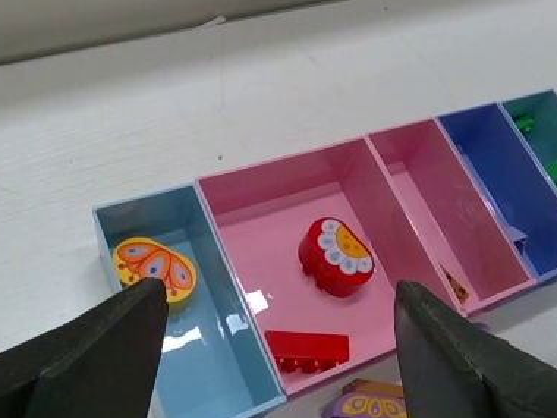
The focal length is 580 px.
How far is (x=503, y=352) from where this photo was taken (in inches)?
3.65

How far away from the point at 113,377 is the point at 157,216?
0.331 meters

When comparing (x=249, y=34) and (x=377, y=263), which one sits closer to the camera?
(x=377, y=263)

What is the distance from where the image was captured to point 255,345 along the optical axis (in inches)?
15.06

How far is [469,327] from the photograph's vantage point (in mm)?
105

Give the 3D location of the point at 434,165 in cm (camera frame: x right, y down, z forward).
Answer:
(14.2, -4.0, 51.8)

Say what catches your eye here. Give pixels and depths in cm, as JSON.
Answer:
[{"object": "pink bin", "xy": [267, 209], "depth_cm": 50.3}, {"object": "red brick", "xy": [307, 346], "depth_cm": 41.8}, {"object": "light blue bin", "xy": [200, 363], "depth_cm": 42.8}]

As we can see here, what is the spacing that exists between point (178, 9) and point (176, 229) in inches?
9.65

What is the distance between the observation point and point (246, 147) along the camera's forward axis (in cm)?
53.5

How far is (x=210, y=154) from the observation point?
1.713ft

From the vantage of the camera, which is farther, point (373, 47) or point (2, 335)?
point (373, 47)

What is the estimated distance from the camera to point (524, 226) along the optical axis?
0.537 m

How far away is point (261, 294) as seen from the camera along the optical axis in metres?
0.464

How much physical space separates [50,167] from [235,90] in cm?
18.6

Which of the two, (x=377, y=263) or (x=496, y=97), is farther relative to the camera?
(x=496, y=97)

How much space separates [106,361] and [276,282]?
368 millimetres

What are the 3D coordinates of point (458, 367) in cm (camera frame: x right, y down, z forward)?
(2.8, 2.4, 8.7)

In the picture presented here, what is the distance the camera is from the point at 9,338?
1.348 feet
